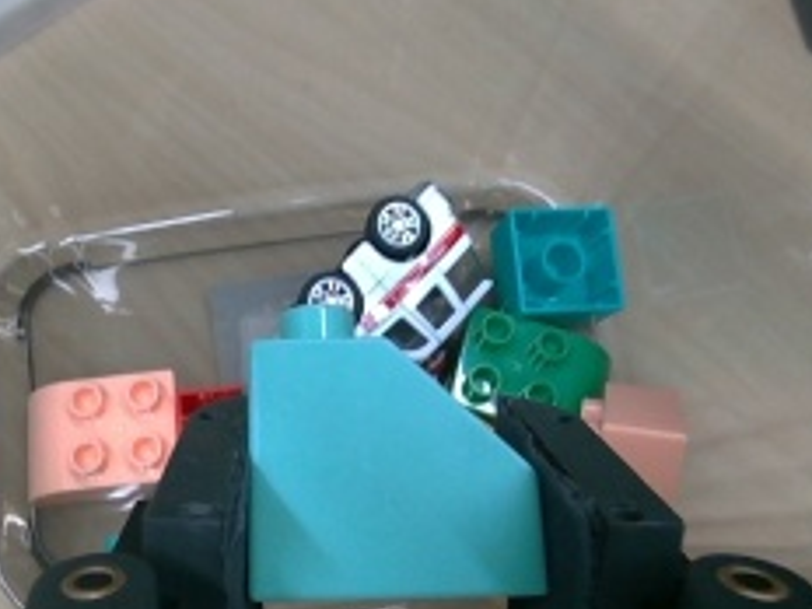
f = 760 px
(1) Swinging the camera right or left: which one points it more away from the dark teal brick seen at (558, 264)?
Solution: Left.
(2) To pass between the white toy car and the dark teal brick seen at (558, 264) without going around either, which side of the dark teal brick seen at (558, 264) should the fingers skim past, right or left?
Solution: Left.
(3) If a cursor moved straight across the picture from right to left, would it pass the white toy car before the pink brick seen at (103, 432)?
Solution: Yes.
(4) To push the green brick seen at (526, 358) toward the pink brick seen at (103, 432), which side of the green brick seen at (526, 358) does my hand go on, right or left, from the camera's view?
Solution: Right.
